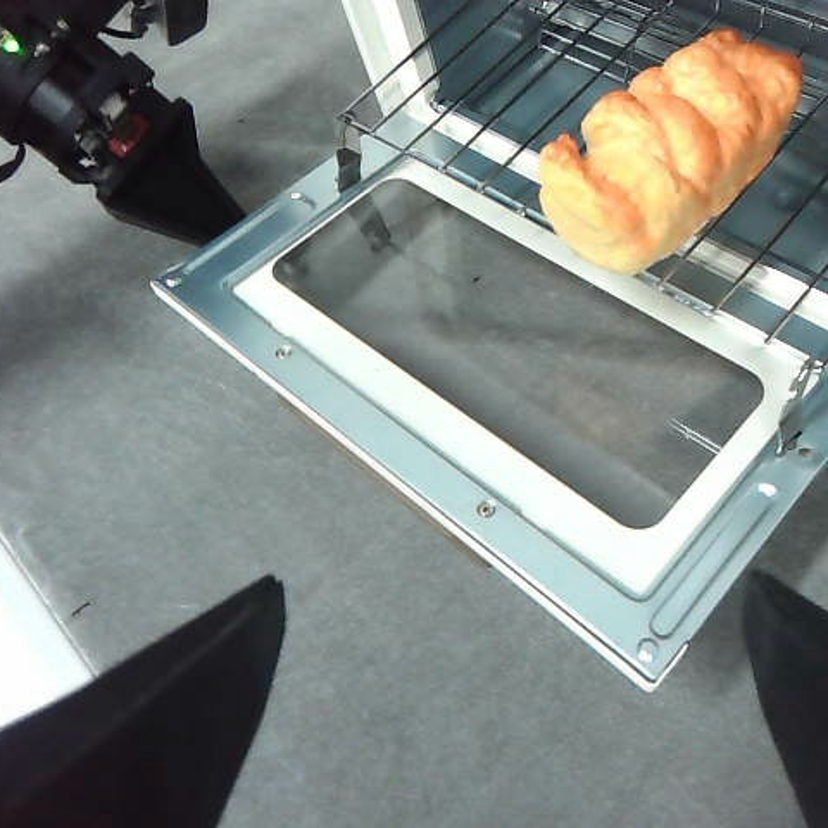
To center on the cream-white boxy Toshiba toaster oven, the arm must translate right.
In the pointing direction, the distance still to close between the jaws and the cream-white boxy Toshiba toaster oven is 22.7 centimetres.
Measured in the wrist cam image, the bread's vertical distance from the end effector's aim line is 6.3 centimetres up.
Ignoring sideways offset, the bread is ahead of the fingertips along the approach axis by 18.0 centimetres.
